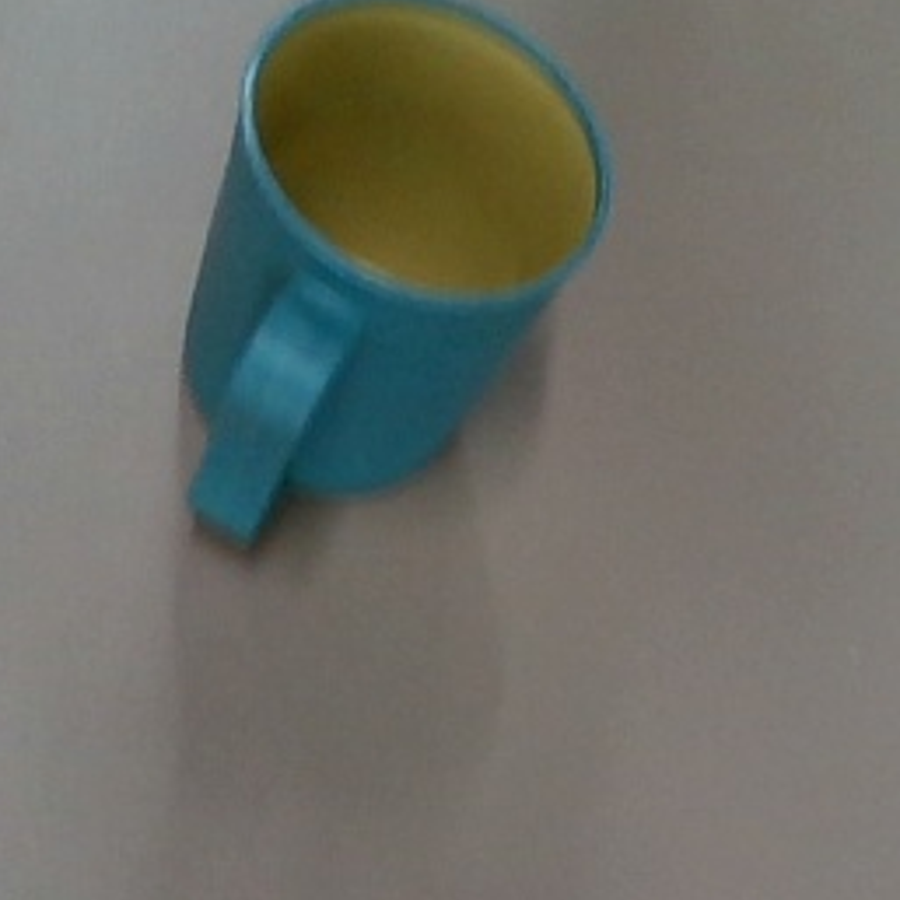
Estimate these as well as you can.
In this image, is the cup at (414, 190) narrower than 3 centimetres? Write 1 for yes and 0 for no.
0
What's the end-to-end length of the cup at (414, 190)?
11.9 centimetres
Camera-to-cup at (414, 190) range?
33.2 centimetres
